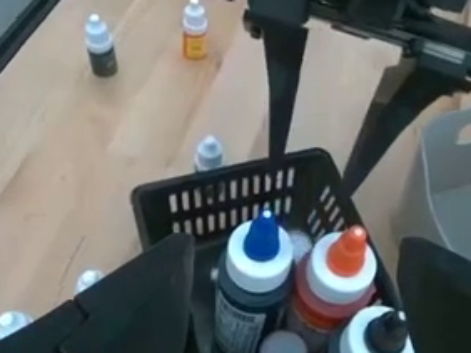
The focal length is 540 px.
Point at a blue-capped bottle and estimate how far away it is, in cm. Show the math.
Pixel: (258, 258)
Edges: (217, 282), (290, 289)
Apparent span = √((290 - 217)² + (289 - 282)²) = 73 px
Actual span ≈ 3.2 cm
Distance from the camera = focal length · actual span / apparent span = 540 · 3.2 / 73 = 23.7 cm
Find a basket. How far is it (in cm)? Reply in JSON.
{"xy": [199, 203], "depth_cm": 31.1}
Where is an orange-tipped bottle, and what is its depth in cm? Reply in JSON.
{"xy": [336, 270], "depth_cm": 21.8}
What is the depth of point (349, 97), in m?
0.41
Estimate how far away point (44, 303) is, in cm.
29.9
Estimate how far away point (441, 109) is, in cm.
40.8
